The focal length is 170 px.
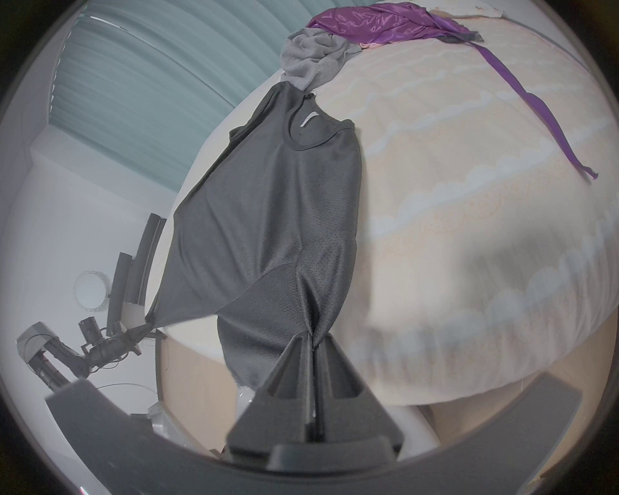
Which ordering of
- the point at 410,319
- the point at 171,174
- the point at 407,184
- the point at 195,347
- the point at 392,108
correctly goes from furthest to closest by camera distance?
the point at 171,174
the point at 195,347
the point at 392,108
the point at 407,184
the point at 410,319

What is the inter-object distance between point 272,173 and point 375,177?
0.117m

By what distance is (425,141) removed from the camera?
0.106 meters

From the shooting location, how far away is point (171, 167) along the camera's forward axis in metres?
1.739

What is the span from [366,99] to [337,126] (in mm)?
70

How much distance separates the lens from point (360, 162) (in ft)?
0.435

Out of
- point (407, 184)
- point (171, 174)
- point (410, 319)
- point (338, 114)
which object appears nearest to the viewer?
point (410, 319)

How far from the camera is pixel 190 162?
1.737m

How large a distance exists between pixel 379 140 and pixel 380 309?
146 millimetres

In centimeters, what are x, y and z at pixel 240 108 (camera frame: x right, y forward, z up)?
(-38.8, 73.7, 79.6)

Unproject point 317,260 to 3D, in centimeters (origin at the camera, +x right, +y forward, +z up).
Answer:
(0.5, 10.8, -0.8)

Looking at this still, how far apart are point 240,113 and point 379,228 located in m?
0.898

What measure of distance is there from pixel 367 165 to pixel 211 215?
0.253 m

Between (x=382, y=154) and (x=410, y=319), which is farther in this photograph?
(x=382, y=154)

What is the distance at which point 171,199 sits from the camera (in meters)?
2.130

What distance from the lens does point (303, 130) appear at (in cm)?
19.4

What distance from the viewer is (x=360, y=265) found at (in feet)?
0.363

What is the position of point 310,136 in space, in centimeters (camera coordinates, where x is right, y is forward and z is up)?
(0.2, 17.9, 13.4)

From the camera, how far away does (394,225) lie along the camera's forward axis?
0.105 m

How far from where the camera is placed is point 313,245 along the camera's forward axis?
4.45 inches

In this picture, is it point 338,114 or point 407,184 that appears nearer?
point 407,184

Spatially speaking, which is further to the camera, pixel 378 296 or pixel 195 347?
pixel 195 347

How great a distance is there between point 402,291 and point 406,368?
0.155 ft
